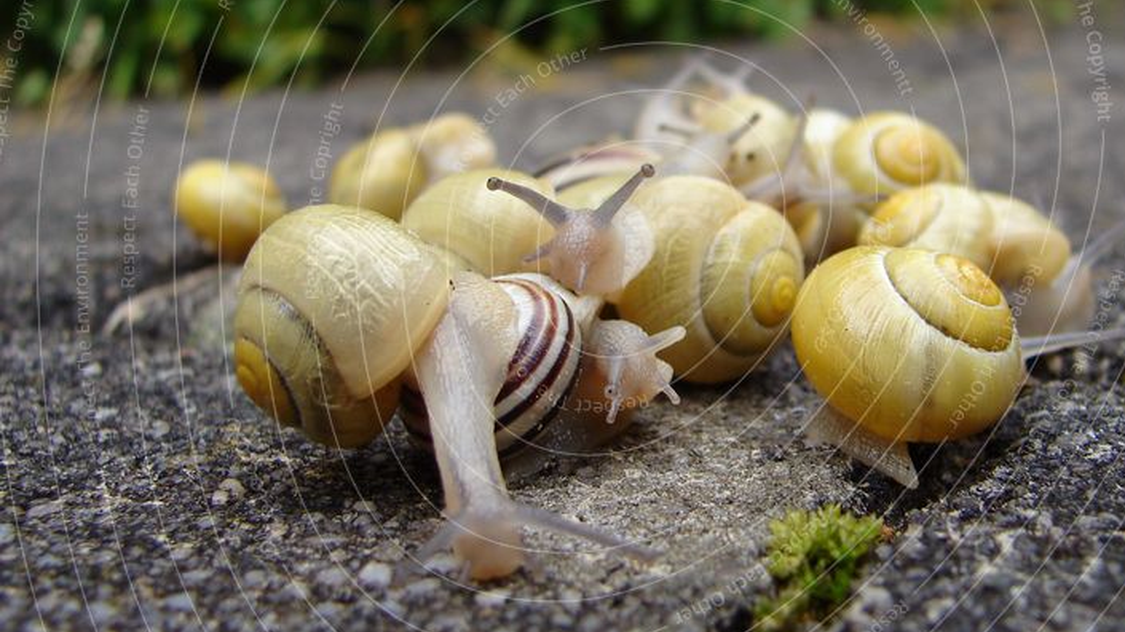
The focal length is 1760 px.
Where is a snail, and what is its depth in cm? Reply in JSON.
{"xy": [442, 348], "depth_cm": 15.4}
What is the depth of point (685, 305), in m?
0.170
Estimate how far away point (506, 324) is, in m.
0.157
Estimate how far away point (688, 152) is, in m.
0.191
